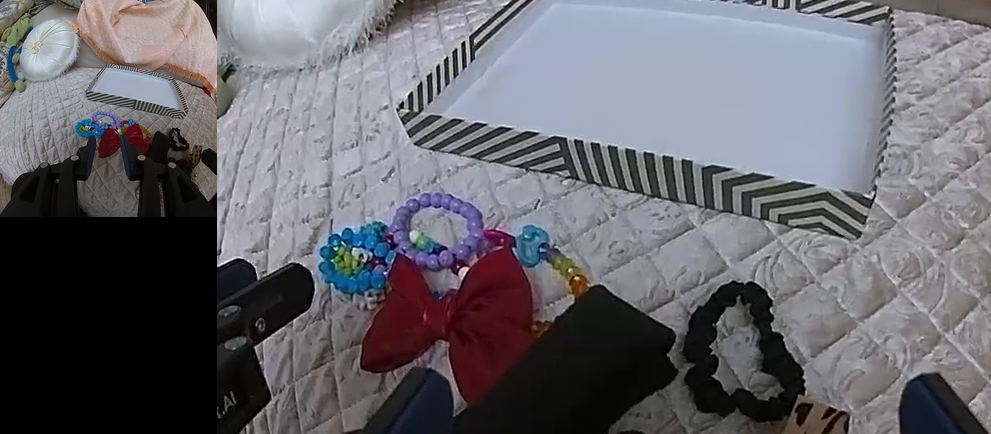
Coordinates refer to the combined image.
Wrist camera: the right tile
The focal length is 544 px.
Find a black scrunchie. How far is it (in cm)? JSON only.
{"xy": [737, 403], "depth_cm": 22.4}
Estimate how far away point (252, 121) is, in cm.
46.5
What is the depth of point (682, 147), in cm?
35.2
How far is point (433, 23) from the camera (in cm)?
54.6
